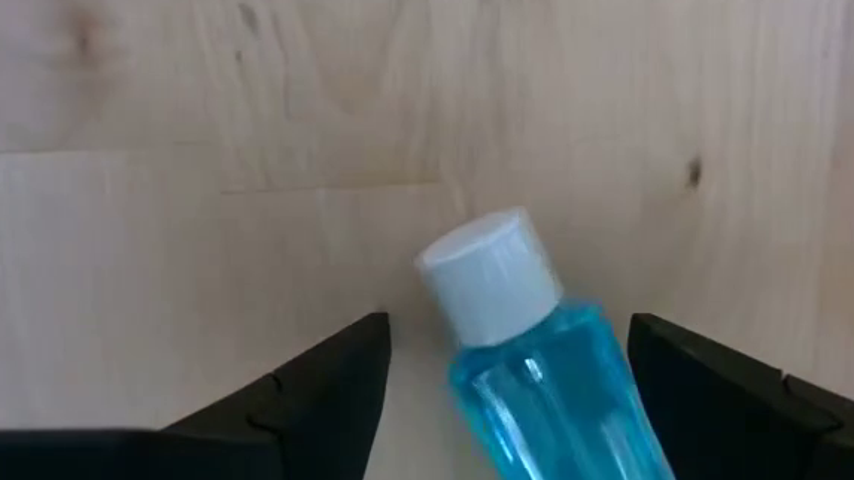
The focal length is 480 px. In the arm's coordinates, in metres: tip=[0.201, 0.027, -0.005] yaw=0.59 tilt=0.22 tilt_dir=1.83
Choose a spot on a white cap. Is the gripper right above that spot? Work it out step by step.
White cap: pixel (483, 267)
Going straight down, the gripper lands at: (507, 331)
Offset right in the picture: about -0.006 m
Offset up in the picture: about 0.017 m
Picture right, in the arm's axes = (cos(yaw), sin(yaw)) = (cos(0.59), sin(0.59)) = (0.831, 0.556)
Picture up, in the arm's axes = (-sin(yaw), cos(yaw)) = (-0.556, 0.831)
Move = offset right * picture right + offset up * picture up = -0.006 * (0.831, 0.556) + 0.017 * (-0.556, 0.831) = (-0.014, 0.011) m
Goal = tip + move = (0.201, 0.027) + (-0.014, 0.011) = (0.187, 0.038) m
Length of the move = sqrt((-0.014)^2 + 0.011^2) = 0.018 m
Lined up (within 0.02 m)? 0.018 < 0.02, so yes
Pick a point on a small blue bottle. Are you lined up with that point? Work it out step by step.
Small blue bottle: pixel (540, 373)
Going straight down, the gripper lands at: (507, 331)
Offset right in the picture: about 0.006 m
Offset up in the picture: about -0.006 m
Picture right, in the arm's axes = (cos(yaw), sin(yaw)) = (cos(0.59), sin(0.59)) = (0.831, 0.556)
Picture up, in the arm's axes = (-sin(yaw), cos(yaw)) = (-0.556, 0.831)
Move = offset right * picture right + offset up * picture up = 0.006 * (0.831, 0.556) + (-0.006) * (-0.556, 0.831) = (0.008, -0.002) m
Goal = tip + move = (0.201, 0.027) + (0.008, -0.002) = (0.209, 0.025) m
Length of the move = sqrt(0.008^2 + (-0.002)^2) = 0.008 m
Lined up (within 0.02 m)? 0.008 < 0.02, so yes
